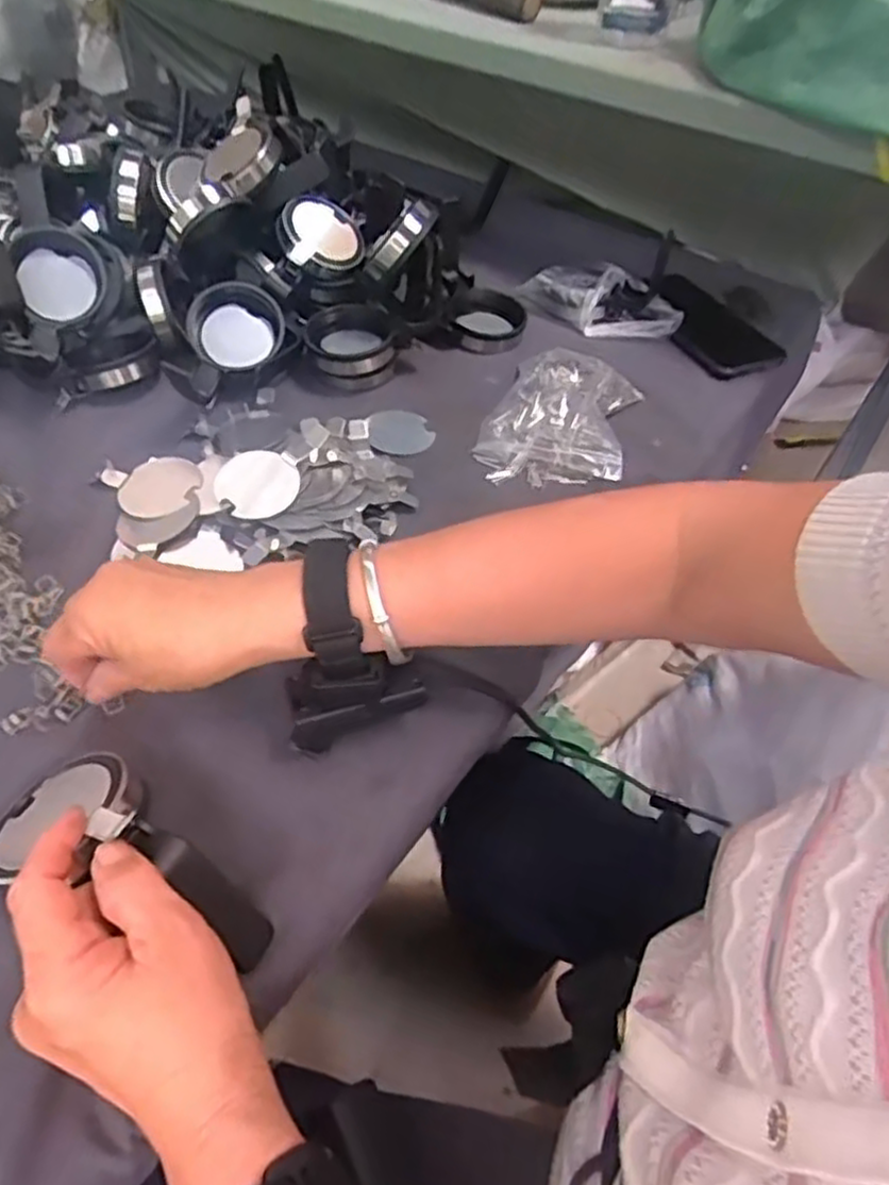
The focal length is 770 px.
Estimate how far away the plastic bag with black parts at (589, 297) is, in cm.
71.1
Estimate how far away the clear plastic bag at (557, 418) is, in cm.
59.6
